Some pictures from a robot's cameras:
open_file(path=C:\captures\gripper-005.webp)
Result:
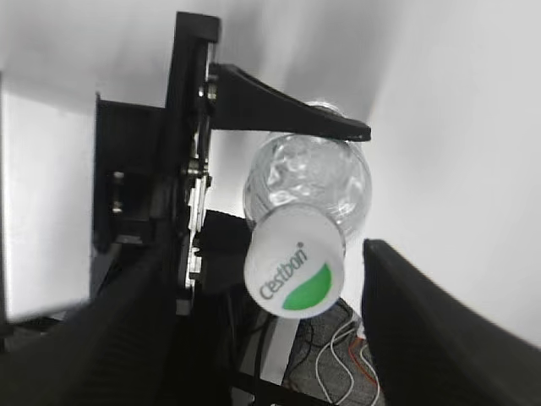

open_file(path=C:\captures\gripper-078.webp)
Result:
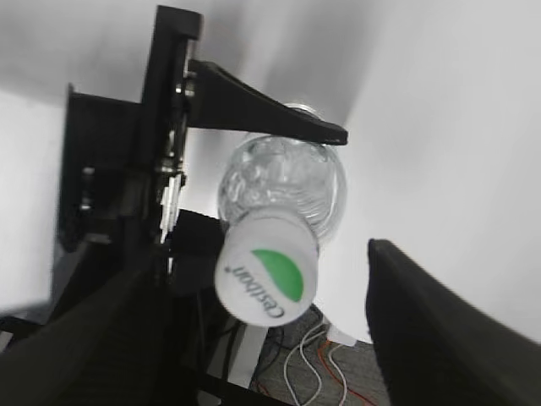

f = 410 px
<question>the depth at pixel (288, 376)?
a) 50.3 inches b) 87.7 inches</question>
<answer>a</answer>
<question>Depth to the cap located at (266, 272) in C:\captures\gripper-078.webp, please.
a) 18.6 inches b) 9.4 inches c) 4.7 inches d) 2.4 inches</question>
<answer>c</answer>
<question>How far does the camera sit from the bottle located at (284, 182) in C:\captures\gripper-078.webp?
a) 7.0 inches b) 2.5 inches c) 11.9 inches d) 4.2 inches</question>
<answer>a</answer>
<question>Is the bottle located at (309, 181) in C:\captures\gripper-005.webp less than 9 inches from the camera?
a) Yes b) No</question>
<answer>a</answer>
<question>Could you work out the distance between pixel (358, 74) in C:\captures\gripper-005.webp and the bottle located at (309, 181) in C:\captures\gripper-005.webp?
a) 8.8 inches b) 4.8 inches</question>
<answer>b</answer>
